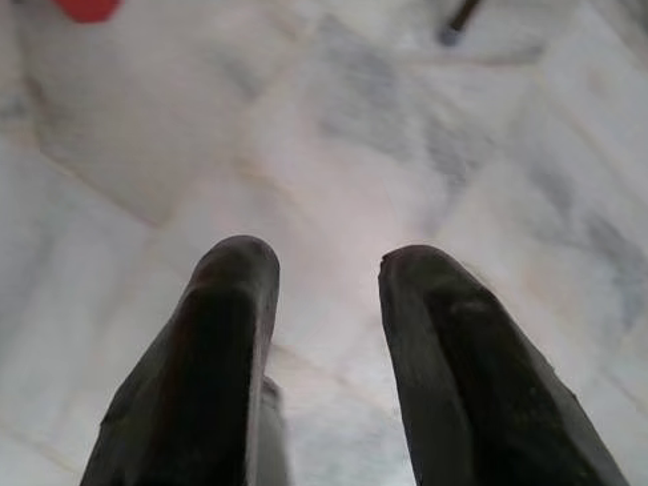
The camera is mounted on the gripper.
**Please tell me the depth of pixel (x=316, y=300) as seen from the camera.
A: 655 mm
B: 389 mm**
A

**For this image, determine the depth of pixel (x=422, y=200).
A: 328 mm
B: 672 mm
C: 1376 mm**
B

**Next: pixel (x=555, y=83) or pixel (x=11, y=40), which is closer to the camera?
A: pixel (x=555, y=83)
B: pixel (x=11, y=40)**
B

**Camera distance of pixel (x=51, y=83)?
A: 604 mm
B: 1029 mm**
A

